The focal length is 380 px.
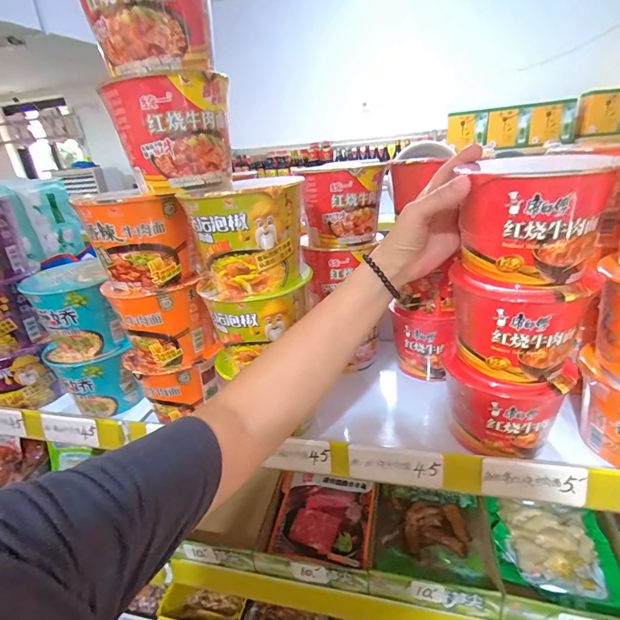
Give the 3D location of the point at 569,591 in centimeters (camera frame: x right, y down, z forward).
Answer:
(37.6, 40.8, 55.2)

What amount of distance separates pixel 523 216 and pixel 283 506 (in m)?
0.635

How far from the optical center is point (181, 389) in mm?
494

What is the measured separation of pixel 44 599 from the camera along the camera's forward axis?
0.629ft

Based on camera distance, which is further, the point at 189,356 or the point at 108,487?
the point at 189,356

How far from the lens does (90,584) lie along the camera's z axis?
21.9 cm

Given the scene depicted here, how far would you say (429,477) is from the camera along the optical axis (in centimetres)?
42.5

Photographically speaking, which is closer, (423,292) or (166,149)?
(166,149)

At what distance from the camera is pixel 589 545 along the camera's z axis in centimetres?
58.9

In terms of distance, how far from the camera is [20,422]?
1.855 feet

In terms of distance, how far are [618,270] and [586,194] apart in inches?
4.84

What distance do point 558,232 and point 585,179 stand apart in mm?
47

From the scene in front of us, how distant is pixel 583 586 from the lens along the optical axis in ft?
1.801

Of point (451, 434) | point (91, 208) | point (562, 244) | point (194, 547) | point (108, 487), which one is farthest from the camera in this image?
point (194, 547)

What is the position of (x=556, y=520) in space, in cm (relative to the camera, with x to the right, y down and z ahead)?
(39.6, 33.7, 61.1)

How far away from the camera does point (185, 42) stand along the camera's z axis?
1.187 feet

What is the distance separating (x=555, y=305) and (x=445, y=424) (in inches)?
8.81

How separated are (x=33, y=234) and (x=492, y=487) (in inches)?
41.39

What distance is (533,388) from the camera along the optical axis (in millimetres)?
386

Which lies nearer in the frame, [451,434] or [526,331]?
[526,331]

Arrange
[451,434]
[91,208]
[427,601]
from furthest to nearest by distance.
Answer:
[427,601] > [451,434] > [91,208]

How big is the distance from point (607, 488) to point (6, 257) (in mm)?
777

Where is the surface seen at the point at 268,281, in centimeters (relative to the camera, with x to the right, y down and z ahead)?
(-4.4, -3.0, 40.1)
